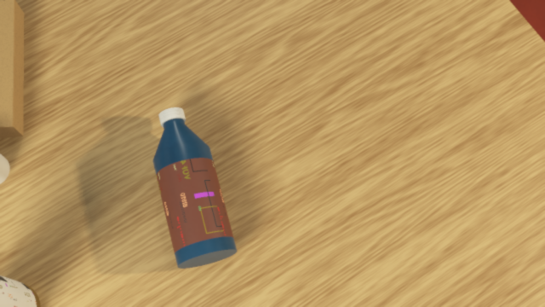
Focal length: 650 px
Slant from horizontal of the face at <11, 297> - 90 degrees
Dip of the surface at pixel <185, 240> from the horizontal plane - 31 degrees
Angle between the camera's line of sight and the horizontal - 72 degrees
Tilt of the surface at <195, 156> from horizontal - 28 degrees
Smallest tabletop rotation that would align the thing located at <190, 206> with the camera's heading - 18 degrees
